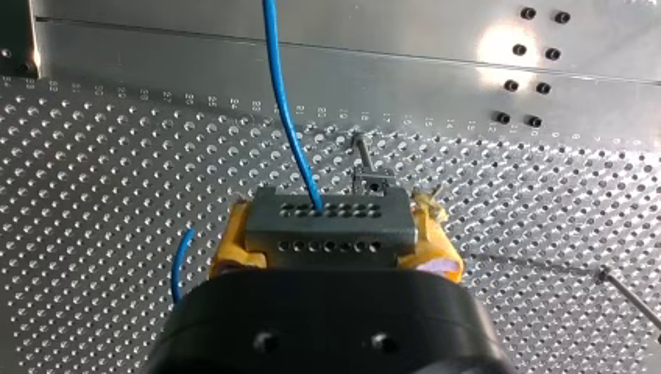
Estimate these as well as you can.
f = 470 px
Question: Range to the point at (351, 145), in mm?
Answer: 445mm.

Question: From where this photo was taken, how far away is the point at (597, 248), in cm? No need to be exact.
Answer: 49cm.

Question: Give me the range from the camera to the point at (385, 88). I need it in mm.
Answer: 425mm.

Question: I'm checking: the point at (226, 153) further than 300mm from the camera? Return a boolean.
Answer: True

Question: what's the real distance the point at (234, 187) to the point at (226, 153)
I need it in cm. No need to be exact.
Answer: 4cm.

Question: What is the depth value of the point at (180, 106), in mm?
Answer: 427mm.

